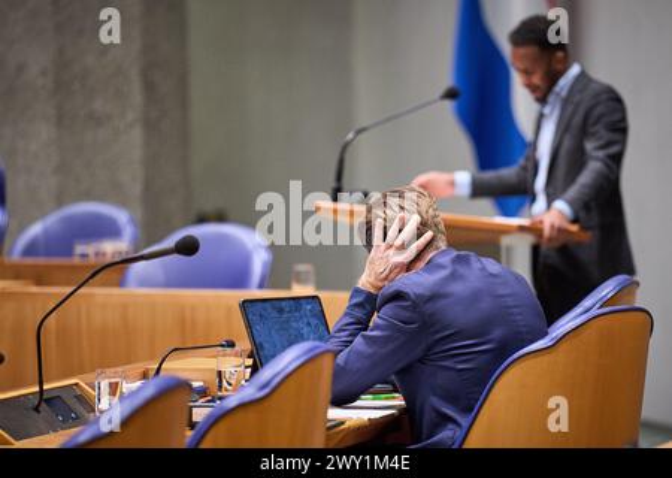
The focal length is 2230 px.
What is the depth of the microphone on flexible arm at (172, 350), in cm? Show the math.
Edge pixels: (153, 372), (235, 342)
Real size ≈ 23.6 cm
Apparent size = √((235 - 153)² + (372 - 342)²) = 87 px
Distance = focal length · real size / apparent size = 2230 · 23.6 / 87 = 604.9 cm
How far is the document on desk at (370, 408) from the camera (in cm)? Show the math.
Edge pixels: (328, 408), (403, 408)
Real size ≈ 18.0 cm
Apparent size = 403 - 328 = 75 px
Distance = focal length · real size / apparent size = 2230 · 18.0 / 75 = 535.2 cm
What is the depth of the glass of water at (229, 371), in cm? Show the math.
Edge pixels: (230, 348), (230, 393)
Real size ≈ 11.5 cm
Apparent size = 393 - 348 = 45 px
Distance = focal length · real size / apparent size = 2230 · 11.5 / 45 = 569.9 cm
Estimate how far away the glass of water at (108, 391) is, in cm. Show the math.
Edge pixels: (101, 370), (101, 413)
Real size ≈ 10.2 cm
Apparent size = 413 - 370 = 43 px
Distance = focal length · real size / apparent size = 2230 · 10.2 / 43 = 529.0 cm
